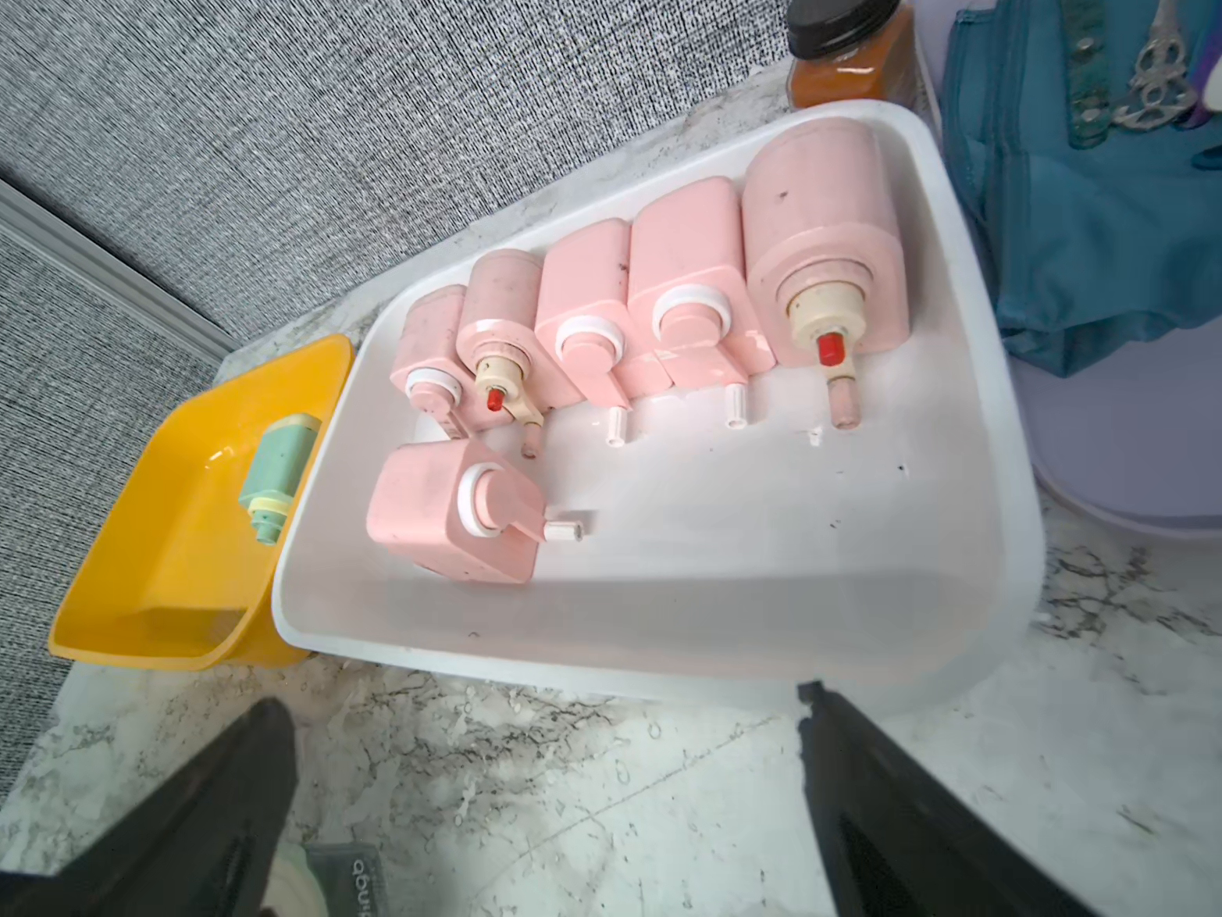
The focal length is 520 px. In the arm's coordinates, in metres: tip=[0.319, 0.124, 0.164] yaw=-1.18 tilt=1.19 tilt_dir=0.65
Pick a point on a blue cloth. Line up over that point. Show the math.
Blue cloth: at (1127, 244)
Going straight down, the gripper lands at: (766, 803)
Gap right in the picture ≈ 0.169 m
Gap up in the picture ≈ 0.146 m
Picture right, in the arm's axes = (cos(yaw), sin(yaw)) = (cos(-1.18), sin(-1.18)) = (0.381, -0.925)
Picture up, in the arm's axes = (-sin(yaw), cos(yaw)) = (0.925, 0.381)
Move = gap right * picture right + gap up * picture up = 0.169 * (0.381, -0.925) + 0.146 * (0.925, 0.381) = (0.199, -0.101) m
Target = tip + move = (0.319, 0.124) + (0.199, -0.101) = (0.518, 0.023) m
Length of the move = sqrt(0.199^2 + (-0.101)^2) = 0.223 m
Already lined up (within 0.02 m)? 0.223 >= 0.02, so no
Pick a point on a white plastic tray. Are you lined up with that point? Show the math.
White plastic tray: at (789, 551)
Going straight down, the gripper lands at: (766, 803)
Gap right in the picture ≈ 0.032 m
Gap up in the picture ≈ 0.086 m
Picture right, in the arm's axes = (cos(yaw), sin(yaw)) = (cos(-1.18), sin(-1.18)) = (0.381, -0.925)
Picture up, in the arm's axes = (-sin(yaw), cos(yaw)) = (0.925, 0.381)
Move = gap right * picture right + gap up * picture up = 0.032 * (0.381, -0.925) + 0.086 * (0.925, 0.381) = (0.092, 0.003) m
Target = tip + move = (0.319, 0.124) + (0.092, 0.003) = (0.411, 0.127) m
Length of the move = sqrt(0.092^2 + 0.003^2) = 0.092 m
Lined up (within 0.02 m)? 0.092 >= 0.02, so no
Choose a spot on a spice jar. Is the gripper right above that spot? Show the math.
Spice jar: at (852, 40)
Going straight down, the gripper lands at: (766, 803)
Gap right in the picture ≈ 0.121 m
Gap up in the picture ≈ 0.247 m
Picture right, in the arm's axes = (cos(yaw), sin(yaw)) = (cos(-1.18), sin(-1.18)) = (0.381, -0.925)
Picture up, in the arm's axes = (-sin(yaw), cos(yaw)) = (0.925, 0.381)
Move = gap right * picture right + gap up * picture up = 0.121 * (0.381, -0.925) + 0.247 * (0.925, 0.381) = (0.275, -0.018) m
Target = tip + move = (0.319, 0.124) + (0.275, -0.018) = (0.594, 0.106) m
Length of the move = sqrt(0.275^2 + (-0.018)^2) = 0.276 m
Lined up (within 0.02 m)? 0.276 >= 0.02, so no
